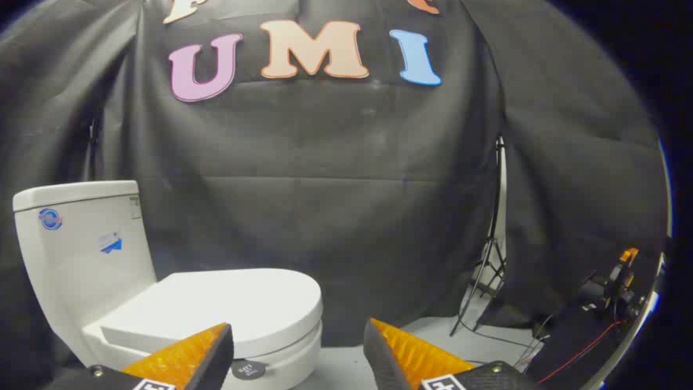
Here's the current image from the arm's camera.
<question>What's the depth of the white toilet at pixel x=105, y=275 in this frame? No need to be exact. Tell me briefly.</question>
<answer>Approximately 34 cm.</answer>
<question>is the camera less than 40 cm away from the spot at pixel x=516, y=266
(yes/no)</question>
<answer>no</answer>
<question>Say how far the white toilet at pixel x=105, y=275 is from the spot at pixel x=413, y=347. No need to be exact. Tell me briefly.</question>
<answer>59 cm or so.</answer>
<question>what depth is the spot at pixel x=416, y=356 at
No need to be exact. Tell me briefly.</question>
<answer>Looks like 9 cm.</answer>
